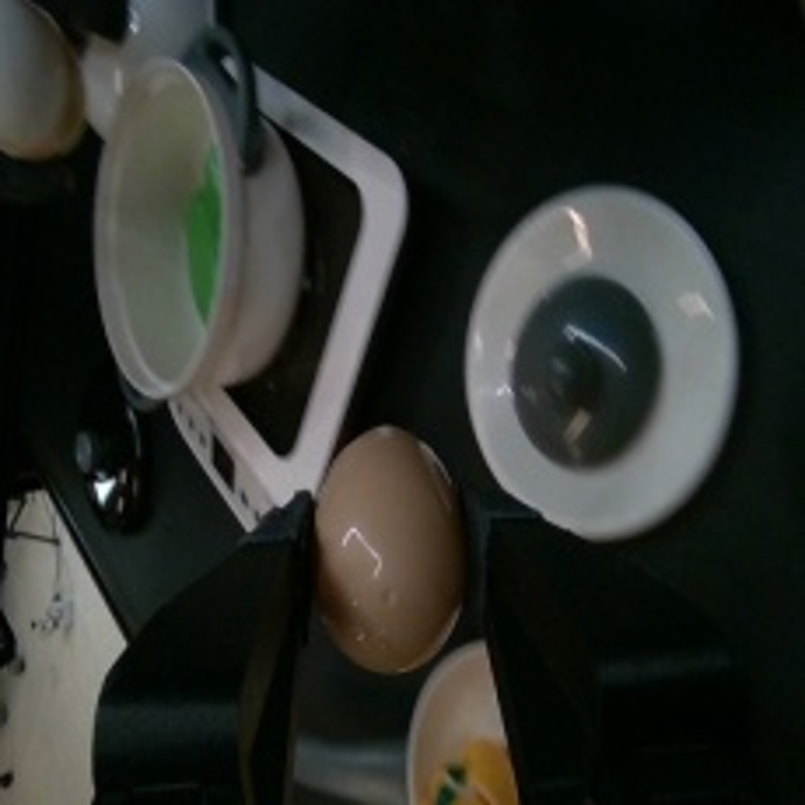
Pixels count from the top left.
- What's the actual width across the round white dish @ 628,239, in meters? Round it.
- Around 0.10 m across.
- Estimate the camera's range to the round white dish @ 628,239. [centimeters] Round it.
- Its depth is about 20 cm.
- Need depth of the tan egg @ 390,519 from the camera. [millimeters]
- The tan egg @ 390,519 sits about 114 mm away.
